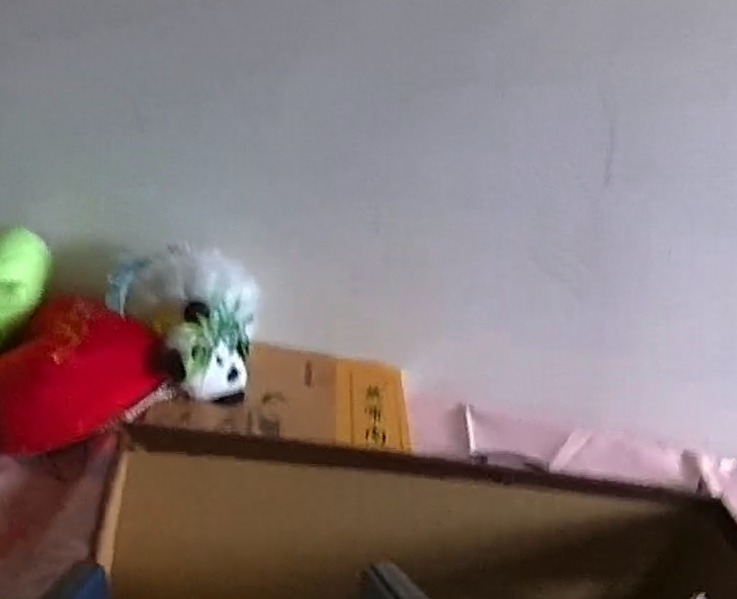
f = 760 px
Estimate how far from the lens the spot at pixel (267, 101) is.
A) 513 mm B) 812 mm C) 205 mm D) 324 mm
A
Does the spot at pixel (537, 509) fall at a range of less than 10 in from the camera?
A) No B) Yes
A
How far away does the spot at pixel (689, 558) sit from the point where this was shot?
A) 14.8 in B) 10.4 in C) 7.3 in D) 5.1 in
A
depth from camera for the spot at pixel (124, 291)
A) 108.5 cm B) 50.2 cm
B
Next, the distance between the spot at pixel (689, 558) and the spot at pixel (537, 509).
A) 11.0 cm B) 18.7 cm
A
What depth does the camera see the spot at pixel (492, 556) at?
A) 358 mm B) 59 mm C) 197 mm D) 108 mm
A
